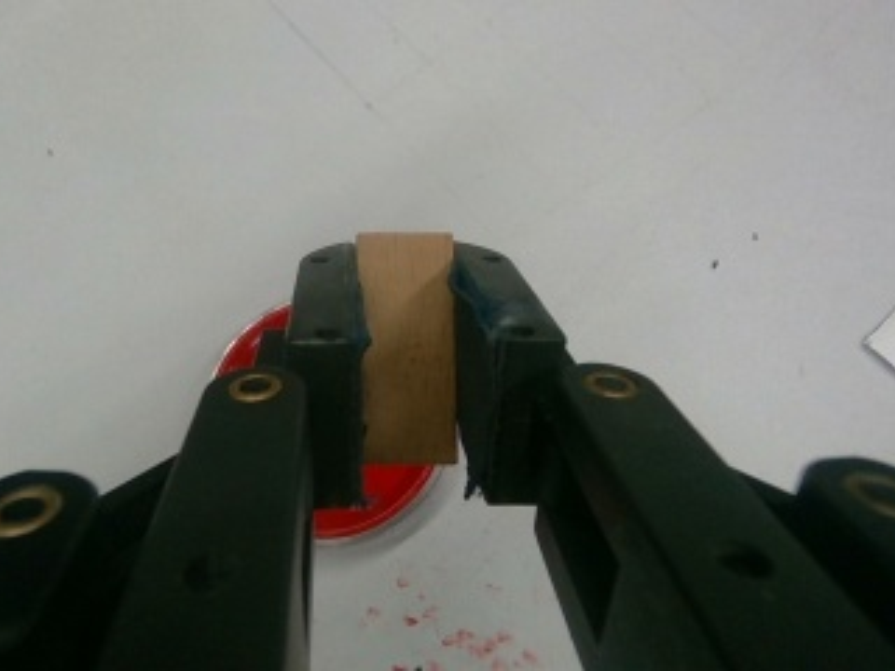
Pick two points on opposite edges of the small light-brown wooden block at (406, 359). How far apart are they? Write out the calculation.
Actual size ≈ 3.9 cm
Edge pixels: (403, 232), (410, 461)
Size in pixels = sqrt((410 - 403)^2 + (461 - 232)^2) = 229 px
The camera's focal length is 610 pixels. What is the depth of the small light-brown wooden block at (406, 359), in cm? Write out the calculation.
Distance = focal length * actual size / size in pixels = 610 * 3.9 / 229 = 10.4 cm
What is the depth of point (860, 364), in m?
0.196
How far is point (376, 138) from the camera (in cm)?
23.2
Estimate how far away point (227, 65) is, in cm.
24.6
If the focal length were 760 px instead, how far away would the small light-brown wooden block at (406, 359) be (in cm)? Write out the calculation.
Distance = focal length * actual size / size in pixels = 760 * 3.9 / 229 = 12.9 cm
